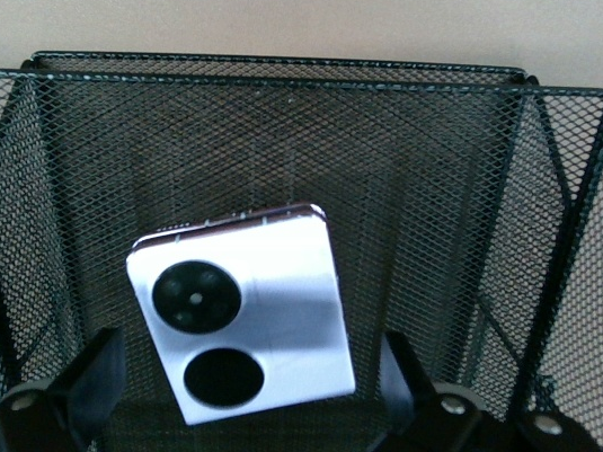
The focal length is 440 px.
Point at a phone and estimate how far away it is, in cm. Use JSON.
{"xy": [236, 291], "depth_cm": 15.5}
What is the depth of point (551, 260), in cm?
18.8
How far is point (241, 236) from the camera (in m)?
0.151
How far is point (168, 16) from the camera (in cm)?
20.2
